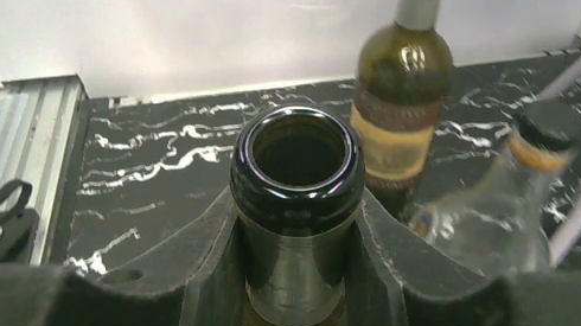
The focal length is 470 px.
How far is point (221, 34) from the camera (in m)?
0.604
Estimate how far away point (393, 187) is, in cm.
40.8
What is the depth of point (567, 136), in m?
0.208
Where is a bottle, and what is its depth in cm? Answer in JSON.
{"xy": [406, 58], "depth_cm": 32.9}
